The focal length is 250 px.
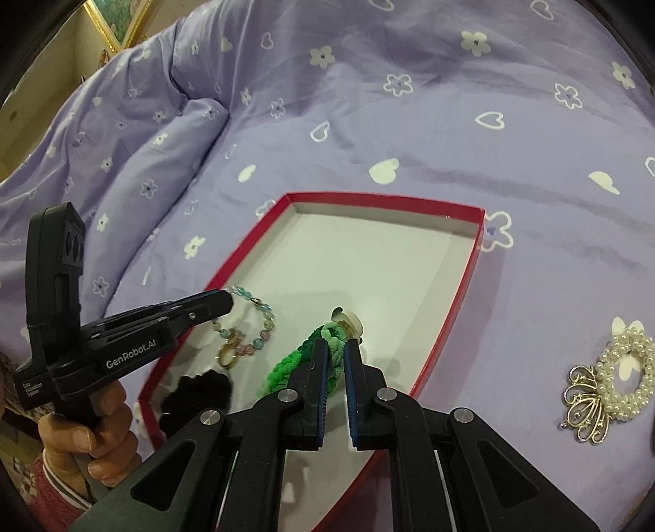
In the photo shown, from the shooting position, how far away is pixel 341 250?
21.9cm

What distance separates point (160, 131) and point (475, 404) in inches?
30.90

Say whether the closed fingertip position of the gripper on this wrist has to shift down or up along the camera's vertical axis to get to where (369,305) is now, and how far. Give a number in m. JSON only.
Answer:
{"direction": "up", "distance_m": 0.020}

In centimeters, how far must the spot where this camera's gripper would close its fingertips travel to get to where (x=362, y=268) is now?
8.6

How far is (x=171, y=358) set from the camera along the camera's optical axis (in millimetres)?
210

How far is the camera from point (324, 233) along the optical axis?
242 mm

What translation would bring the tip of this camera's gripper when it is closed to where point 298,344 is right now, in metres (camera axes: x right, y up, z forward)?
(-0.026, -0.010, 0.051)

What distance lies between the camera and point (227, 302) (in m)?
0.185

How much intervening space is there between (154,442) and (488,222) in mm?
334

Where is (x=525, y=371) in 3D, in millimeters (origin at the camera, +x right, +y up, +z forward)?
(108, -50, 104)

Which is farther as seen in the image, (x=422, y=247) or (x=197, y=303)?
(x=422, y=247)

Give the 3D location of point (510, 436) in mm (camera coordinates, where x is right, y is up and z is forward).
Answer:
(93, -81, 89)

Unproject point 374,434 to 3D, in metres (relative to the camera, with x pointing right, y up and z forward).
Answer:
(0.013, -0.046, 0.066)

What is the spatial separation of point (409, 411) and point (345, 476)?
8.3cm

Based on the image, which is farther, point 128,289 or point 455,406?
point 128,289

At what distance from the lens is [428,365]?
110mm

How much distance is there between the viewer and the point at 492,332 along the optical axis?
12.7cm

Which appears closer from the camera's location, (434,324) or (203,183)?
(434,324)

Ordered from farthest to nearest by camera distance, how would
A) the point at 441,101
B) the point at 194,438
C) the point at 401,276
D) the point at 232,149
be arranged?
1. the point at 232,149
2. the point at 441,101
3. the point at 401,276
4. the point at 194,438

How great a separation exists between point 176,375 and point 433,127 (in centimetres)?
38.8

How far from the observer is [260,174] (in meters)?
0.358

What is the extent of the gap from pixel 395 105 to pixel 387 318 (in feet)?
0.931

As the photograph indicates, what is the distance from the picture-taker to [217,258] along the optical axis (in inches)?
11.55

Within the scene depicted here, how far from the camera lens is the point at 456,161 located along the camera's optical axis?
20.8 centimetres

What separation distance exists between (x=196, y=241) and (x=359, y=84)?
13.48 inches

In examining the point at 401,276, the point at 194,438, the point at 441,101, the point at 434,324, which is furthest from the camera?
the point at 441,101

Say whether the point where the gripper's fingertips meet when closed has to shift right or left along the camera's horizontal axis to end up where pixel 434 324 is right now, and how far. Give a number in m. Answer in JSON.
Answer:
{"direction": "right", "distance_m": 0.062}
